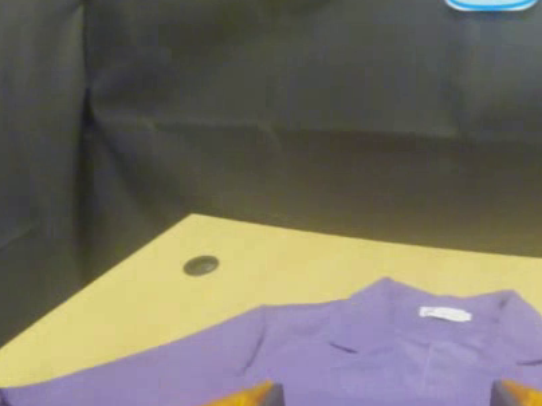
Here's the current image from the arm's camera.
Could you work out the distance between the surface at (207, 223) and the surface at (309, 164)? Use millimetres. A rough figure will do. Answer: 228 millimetres.
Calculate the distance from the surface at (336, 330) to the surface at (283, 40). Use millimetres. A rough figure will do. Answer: 425 millimetres.
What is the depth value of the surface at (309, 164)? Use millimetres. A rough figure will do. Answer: 603 millimetres.
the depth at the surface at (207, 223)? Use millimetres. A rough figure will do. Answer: 728 millimetres.
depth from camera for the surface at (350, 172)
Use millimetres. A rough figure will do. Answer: 568 millimetres.
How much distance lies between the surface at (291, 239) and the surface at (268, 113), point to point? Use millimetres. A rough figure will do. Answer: 209 millimetres.
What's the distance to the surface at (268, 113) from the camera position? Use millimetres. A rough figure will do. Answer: 611 millimetres.
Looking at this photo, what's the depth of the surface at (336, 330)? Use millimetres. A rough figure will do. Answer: 405 millimetres.
